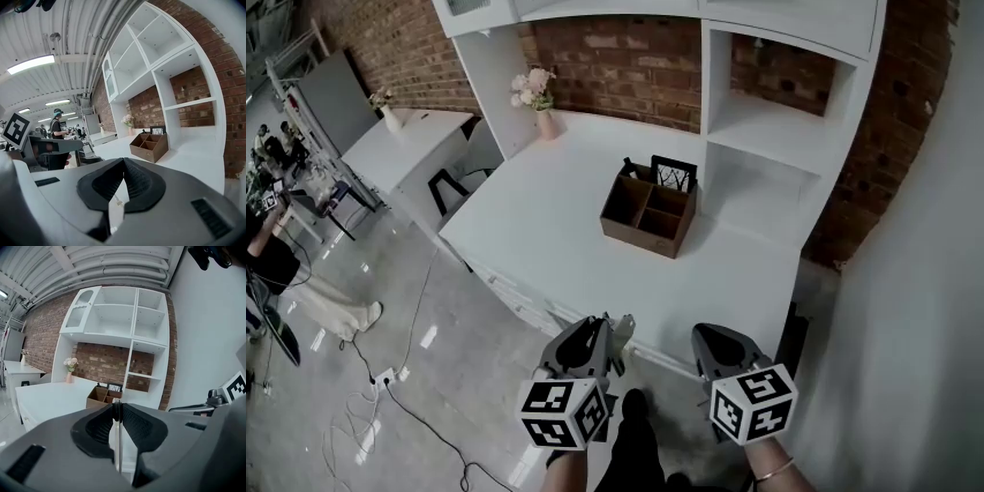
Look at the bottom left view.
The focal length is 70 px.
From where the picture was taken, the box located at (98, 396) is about 47.1cm away.
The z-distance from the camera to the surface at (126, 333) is 77.6cm.
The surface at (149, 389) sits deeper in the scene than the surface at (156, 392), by 15.7cm.
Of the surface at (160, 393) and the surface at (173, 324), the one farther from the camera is the surface at (173, 324).
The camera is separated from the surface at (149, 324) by 73.6cm.
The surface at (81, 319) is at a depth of 53.6cm.
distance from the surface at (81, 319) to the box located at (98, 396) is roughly 70.4cm
